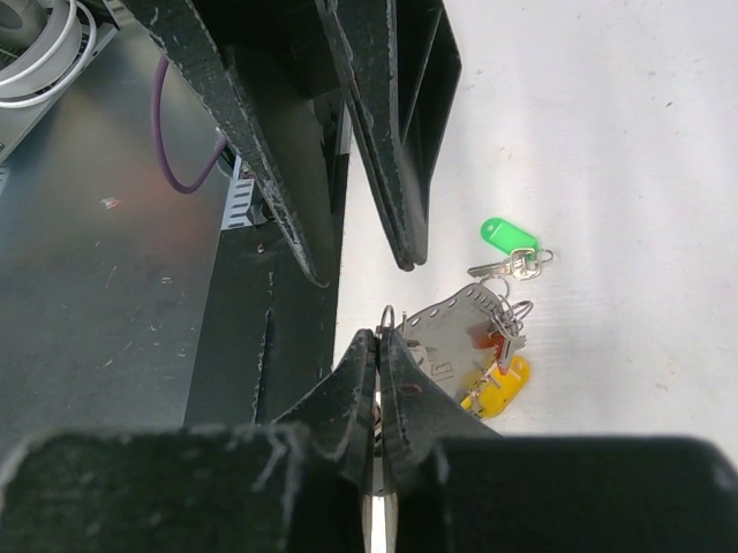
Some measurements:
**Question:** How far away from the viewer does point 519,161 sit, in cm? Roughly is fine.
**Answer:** Along the camera's viewing axis, point 519,161 is 41 cm out.

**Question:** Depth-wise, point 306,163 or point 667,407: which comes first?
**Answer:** Between point 306,163 and point 667,407, the one more in the foreground is point 306,163.

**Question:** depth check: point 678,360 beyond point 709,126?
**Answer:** no

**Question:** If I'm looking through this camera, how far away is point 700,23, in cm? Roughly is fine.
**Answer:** Looking through the camera, point 700,23 is about 41 cm away.

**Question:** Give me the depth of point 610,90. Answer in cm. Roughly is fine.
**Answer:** The depth at point 610,90 is 41 cm.

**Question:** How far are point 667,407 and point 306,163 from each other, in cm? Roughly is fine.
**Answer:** Point 667,407 and point 306,163 are 27 cm apart.

